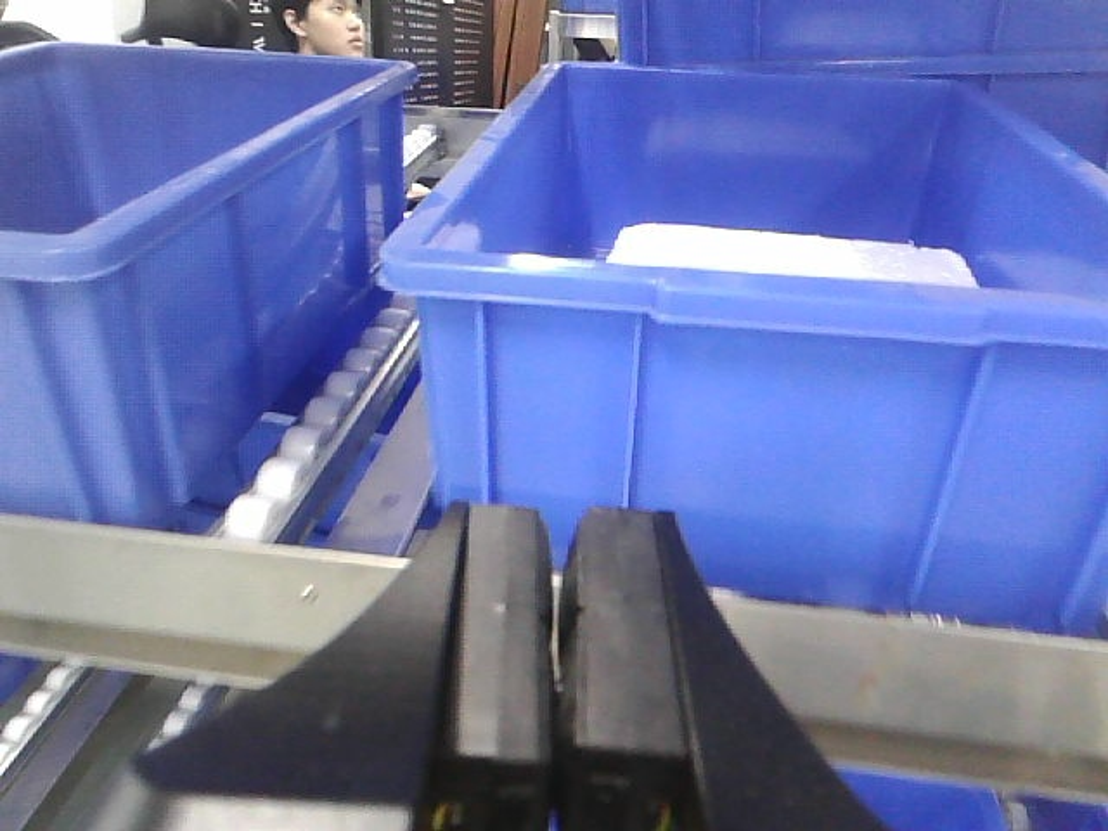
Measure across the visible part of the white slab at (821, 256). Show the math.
Real size ≈ 24.4 cm
Edge pixels: (613, 242), (967, 266)
Apparent size = √((967 − 613)² + (266 − 242)²) = 355 px
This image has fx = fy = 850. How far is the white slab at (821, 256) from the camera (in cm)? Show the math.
Distance = focal length × real size ÷ apparent size = 850 × 24.4 ÷ 355 = 58.4 cm
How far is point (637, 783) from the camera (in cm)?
7.6
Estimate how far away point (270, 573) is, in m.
0.420
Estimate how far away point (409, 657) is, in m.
0.080
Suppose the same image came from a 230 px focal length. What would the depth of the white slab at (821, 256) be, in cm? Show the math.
Distance = focal length × real size ÷ apparent size = 230 × 24.4 ÷ 355 = 15.8 cm
